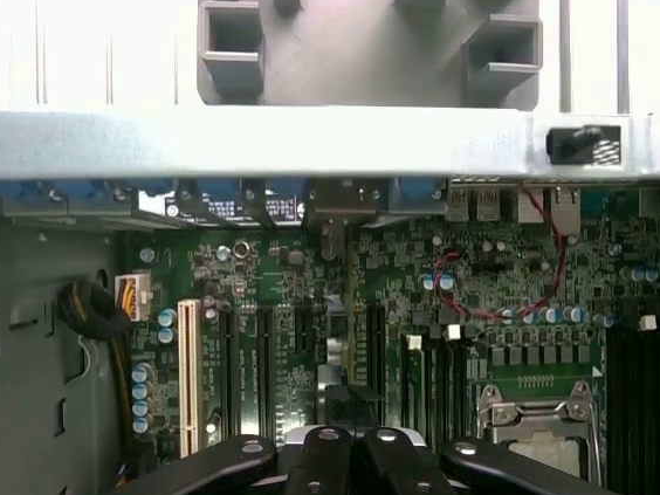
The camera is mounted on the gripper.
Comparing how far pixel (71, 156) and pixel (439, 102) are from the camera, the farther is pixel (439, 102).
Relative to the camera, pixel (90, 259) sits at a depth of 8.8 inches.
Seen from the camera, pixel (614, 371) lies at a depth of 10.6 inches.
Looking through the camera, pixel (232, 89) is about 10.7 inches away.
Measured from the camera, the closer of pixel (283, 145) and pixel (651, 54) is pixel (283, 145).
